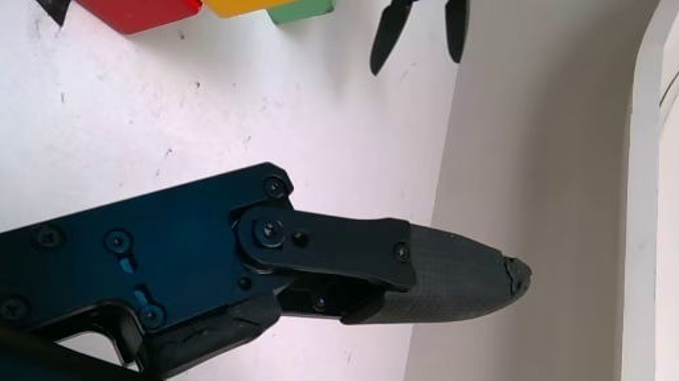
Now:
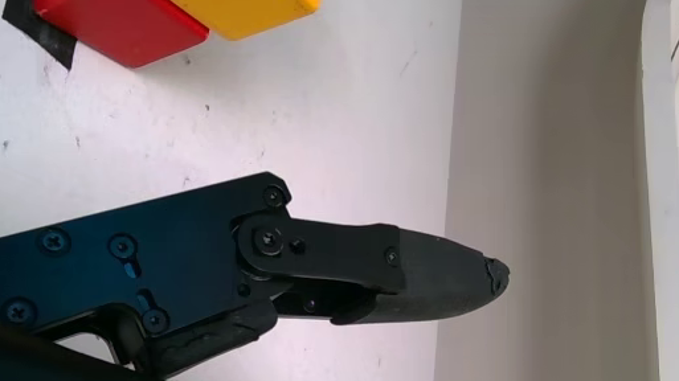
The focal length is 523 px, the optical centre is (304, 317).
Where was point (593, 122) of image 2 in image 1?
[583, 152]
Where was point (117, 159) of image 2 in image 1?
[101, 120]
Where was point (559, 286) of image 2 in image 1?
[535, 307]
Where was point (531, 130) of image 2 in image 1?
[522, 153]
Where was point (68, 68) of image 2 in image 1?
[59, 24]
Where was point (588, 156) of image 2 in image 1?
[574, 184]
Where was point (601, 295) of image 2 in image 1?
[574, 320]
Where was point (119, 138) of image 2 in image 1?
[105, 100]
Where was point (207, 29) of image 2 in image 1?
[200, 3]
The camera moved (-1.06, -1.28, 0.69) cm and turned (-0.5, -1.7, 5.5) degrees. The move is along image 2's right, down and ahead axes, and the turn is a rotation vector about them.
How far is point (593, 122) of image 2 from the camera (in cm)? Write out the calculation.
Same point in image 1: (583, 152)
Lens distortion: small
Without the rotation = (583, 152) rotated by (0.5, 1.7, -5.5) degrees = (586, 117)
Disparity in x = 586 - 593 = -7 px, too small to triangulate
Depth by eye ~ 100.0 cm
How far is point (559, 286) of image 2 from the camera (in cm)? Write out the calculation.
Same point in image 1: (535, 307)
Lens distortion: small
Without the rotation = (535, 307) rotated by (0.5, 1.7, -5.5) degrees = (552, 279)
Disparity in x = 552 - 559 = -7 px, too small to triangulate
Depth by eye ~ 92.7 cm
